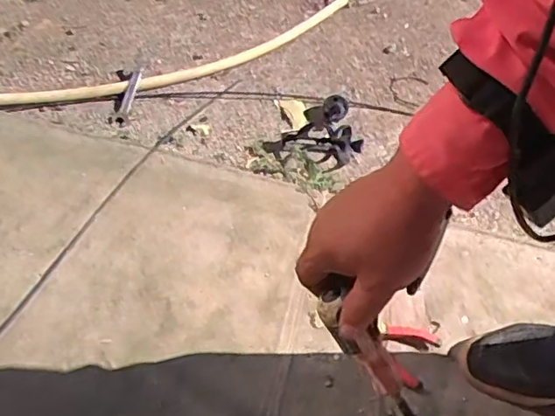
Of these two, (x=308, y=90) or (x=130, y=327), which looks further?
(x=308, y=90)

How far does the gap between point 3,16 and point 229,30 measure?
44.9 centimetres

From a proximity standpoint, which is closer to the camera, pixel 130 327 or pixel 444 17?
pixel 130 327

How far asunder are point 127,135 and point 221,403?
499 millimetres

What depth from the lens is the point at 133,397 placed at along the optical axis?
737mm

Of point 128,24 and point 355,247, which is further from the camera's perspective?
point 128,24

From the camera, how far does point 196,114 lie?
3.557 ft

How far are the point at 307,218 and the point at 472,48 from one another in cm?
60.8

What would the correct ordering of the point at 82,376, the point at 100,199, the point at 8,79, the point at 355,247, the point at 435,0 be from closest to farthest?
the point at 355,247 → the point at 82,376 → the point at 100,199 → the point at 8,79 → the point at 435,0

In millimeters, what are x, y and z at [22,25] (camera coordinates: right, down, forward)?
(-504, -360, 1171)

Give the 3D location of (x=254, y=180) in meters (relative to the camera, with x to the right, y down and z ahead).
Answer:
(-0.038, -0.046, 0.984)

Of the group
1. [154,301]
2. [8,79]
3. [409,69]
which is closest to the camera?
[154,301]

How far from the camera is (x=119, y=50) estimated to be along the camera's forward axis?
1.16m

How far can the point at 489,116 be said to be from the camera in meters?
0.35

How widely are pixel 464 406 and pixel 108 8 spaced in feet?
3.32

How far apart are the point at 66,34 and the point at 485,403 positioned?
992 millimetres

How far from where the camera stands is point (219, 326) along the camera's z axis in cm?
80.7

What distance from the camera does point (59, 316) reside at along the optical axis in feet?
2.62

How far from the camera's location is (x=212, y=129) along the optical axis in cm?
105.7

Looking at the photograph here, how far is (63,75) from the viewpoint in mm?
1096

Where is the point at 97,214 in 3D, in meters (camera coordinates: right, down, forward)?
(-0.272, 0.010, 0.895)

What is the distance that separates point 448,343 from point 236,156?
461mm

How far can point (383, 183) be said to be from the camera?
0.39m
